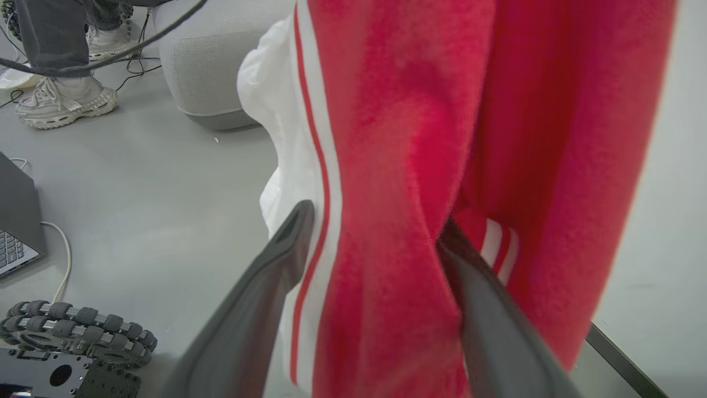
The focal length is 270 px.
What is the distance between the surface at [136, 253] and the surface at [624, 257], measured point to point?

~79.1 cm

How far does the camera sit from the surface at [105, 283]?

~37.9 cm

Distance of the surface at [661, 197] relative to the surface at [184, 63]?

~79.5 cm

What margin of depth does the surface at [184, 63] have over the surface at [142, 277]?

~8.3 cm

